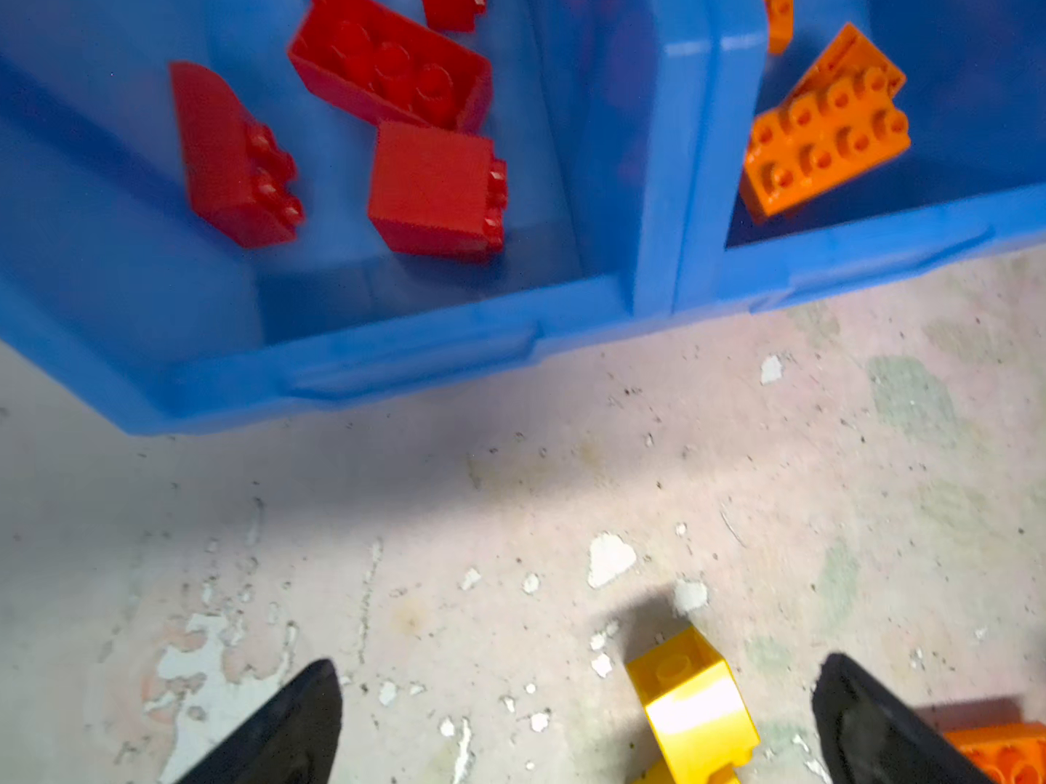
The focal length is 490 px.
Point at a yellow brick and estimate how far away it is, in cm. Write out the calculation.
Location: (683, 680)
Endpoints: (652, 727), (738, 690)
Size in the image = sqrt((738 - 652)**2 + (727 - 690)**2) = 94 px
Physical size ~ 3.1 cm
Depth = focal length * physical size / size in the image = 490 * 3.1 / 94 = 16.2 cm
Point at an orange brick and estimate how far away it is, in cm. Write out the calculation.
Location: (838, 129)
Endpoints: (795, 98), (837, 184)
Size in the image = sqrt((837 - 795)**2 + (184 - 98)**2) = 96 px
Physical size ~ 3.2 cm
Depth = focal length * physical size / size in the image = 490 * 3.2 / 96 = 16.3 cm
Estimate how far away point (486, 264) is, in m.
0.19
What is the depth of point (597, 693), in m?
0.19
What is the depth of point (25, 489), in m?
0.17
